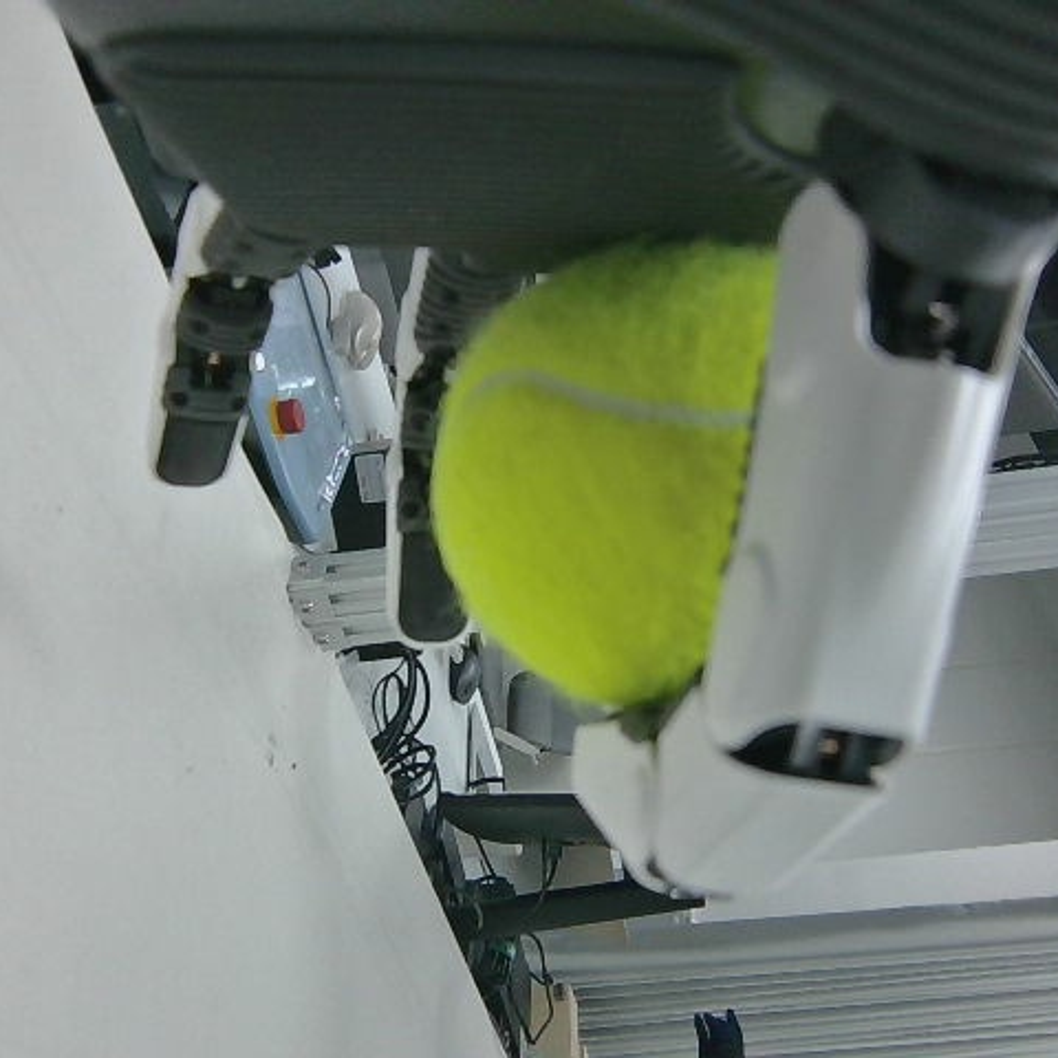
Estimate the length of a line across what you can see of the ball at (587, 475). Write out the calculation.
Real size ≈ 4.8 cm
Opposite edges: (553, 681), (625, 249)
Size in the image = √((625 - 553)² + (681 - 249)²) = 438 px
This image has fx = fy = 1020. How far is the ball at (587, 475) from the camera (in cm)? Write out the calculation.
Depth = focal length × real size / size in the image = 1020 × 4.8 / 438 = 11.2 cm
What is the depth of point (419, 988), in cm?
85.9
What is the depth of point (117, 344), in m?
0.477
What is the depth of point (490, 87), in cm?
8.3
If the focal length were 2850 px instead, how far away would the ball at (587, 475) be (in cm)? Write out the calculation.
Depth = focal length × real size / size in the image = 2850 × 4.8 / 438 = 31.2 cm
